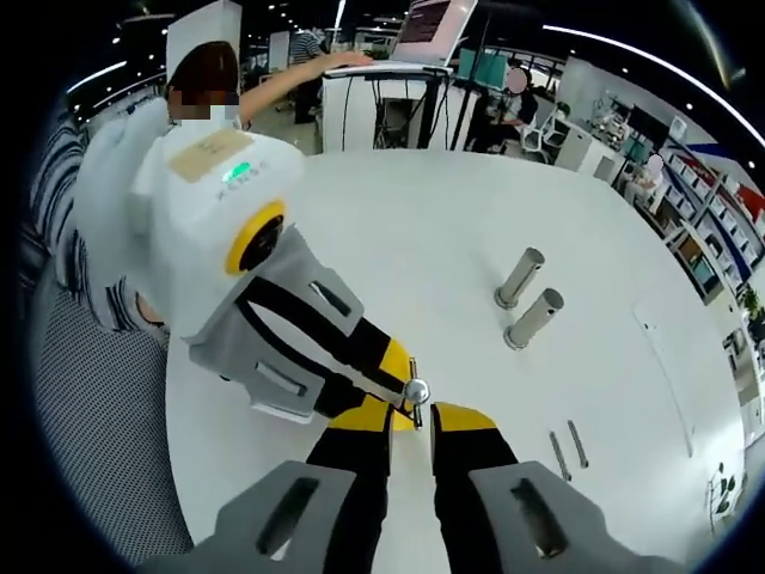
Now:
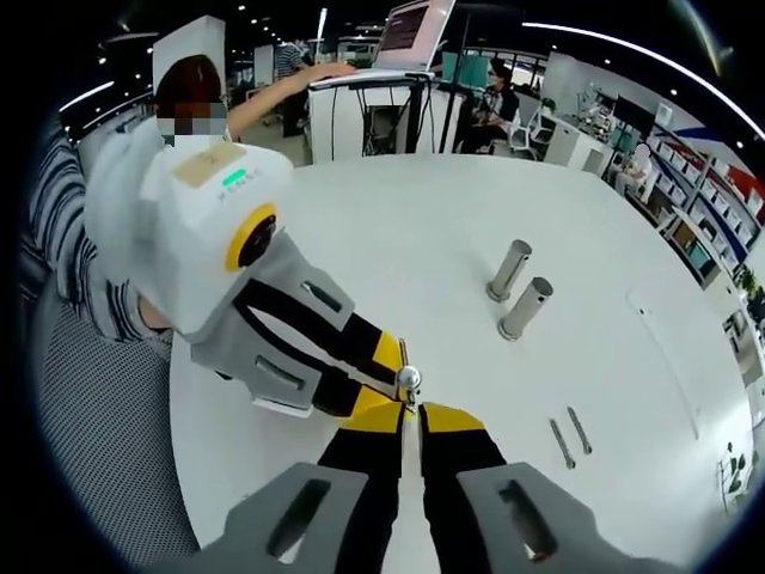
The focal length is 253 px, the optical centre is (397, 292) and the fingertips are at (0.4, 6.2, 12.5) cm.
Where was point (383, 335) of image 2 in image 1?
[391, 342]
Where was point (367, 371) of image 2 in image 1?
[373, 377]
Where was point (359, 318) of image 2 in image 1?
[368, 323]
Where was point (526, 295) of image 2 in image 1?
[536, 306]
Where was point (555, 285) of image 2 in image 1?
[565, 297]
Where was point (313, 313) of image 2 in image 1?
[320, 316]
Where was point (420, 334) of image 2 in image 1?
[429, 341]
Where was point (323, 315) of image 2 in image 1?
[330, 318]
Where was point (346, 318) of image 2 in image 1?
[354, 323]
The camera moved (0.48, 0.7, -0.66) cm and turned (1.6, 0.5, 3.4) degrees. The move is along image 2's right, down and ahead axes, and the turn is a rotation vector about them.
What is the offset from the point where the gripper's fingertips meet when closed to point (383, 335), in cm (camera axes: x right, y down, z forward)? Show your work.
Same point in image 1: (391, 342)
Lens distortion: small
Corrected for the turn = (391, 342) rotated by (-1.6, -0.5, -3.4) degrees = (392, 350)
Disparity in y = 350 − 335 = 15 px
Pixels from centre = 350 − 292 = 58 px
Depth = (focal length × move down − pixels from centre × move ahead) / disparity = (253 × 0.7 − 58 × (-0.66)) / 15 = (177.1 − (-38.28)) / 15 = 215.38 / 15 = 14.4 cm
Right of the camera = (x − centre x) × depth / focal length = (383 − 397) × 14.4 / 253 = -0.8 cm
Down from the camera = (y − centre y) × depth / focal length = (335 − 292) × 14.4 / 253 = 2.4 cm
Offset = (right, down, depth) − fingertips = (-0.8, 2.4, 14.4) − (0.4, 6.2, 12.5) = (-1.2, -3.8, 1.9) cm
Between the fingers? no
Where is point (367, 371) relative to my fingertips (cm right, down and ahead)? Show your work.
Same point in image 1: (373, 377)
Lens distortion: small
Corrected for the turn = (373, 377) rotated by (-1.6, -0.5, -3.4) degrees = (376, 386)
Disparity in y = 386 − 371 = 15 px
Pixels from centre = 386 − 292 = 94 px
Depth = (focal length × move down − pixels from centre × move ahead) / disparity = (253 × 0.7 − 94 × (-0.66)) / 15 = (177.1 − (-62.04)) / 15 = 239.14 / 15 = 15.9 cm
Right of the camera ≈ -2.0 cm
Down from the camera ≈ 5.2 cm
Offset = (right, down, depth) − fingertips = (-2.0, 5.2, 15.9) − (0.4, 6.2, 12.5) = (-2.4, -1.0, 3.4) cm
Between the fingers? no
